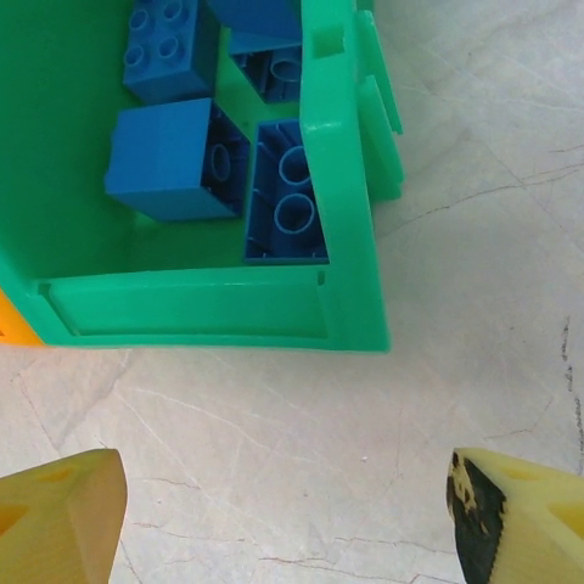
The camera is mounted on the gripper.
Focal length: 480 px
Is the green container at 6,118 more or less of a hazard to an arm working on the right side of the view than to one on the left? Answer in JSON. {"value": "less"}
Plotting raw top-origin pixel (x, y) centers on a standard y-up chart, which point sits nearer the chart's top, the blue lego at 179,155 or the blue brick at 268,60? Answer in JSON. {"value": "the blue lego"}
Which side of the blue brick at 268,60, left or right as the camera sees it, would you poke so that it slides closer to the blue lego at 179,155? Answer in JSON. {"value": "right"}
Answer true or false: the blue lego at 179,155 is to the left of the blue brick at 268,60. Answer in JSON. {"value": "true"}
